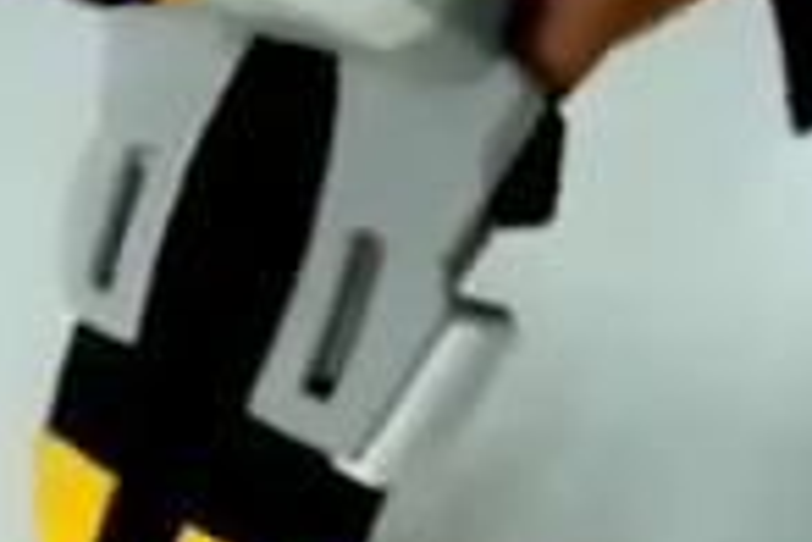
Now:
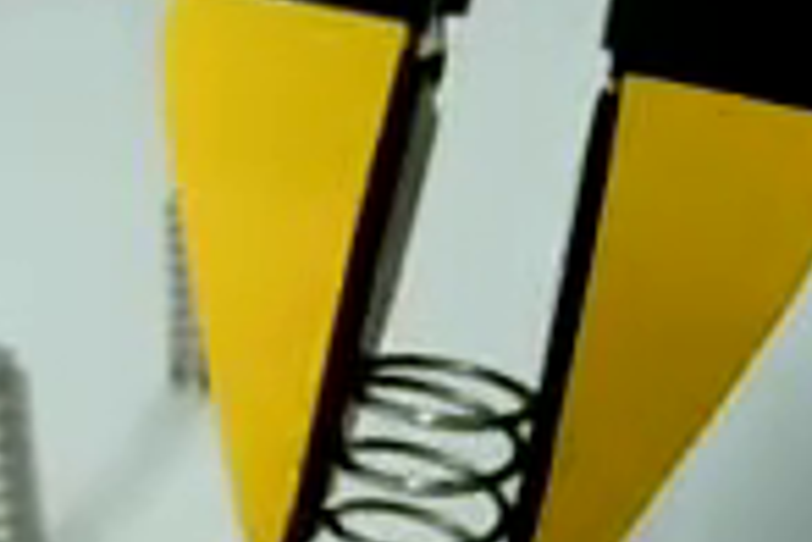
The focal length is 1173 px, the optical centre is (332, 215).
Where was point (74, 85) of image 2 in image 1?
hidden
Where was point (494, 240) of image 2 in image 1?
[672, 217]
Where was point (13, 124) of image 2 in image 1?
hidden
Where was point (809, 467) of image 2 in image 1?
out of view
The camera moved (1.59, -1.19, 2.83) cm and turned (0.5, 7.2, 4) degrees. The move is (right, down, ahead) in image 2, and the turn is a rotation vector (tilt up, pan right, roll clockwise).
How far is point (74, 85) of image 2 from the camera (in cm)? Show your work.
Match in image 1: hidden, so can't triangulate
Depth by eye: about 59.0 cm
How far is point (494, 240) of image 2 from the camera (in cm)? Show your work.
Match in image 1: (672, 217)
Lens distortion: too large to triangulate
Depth by eye: about 42.8 cm
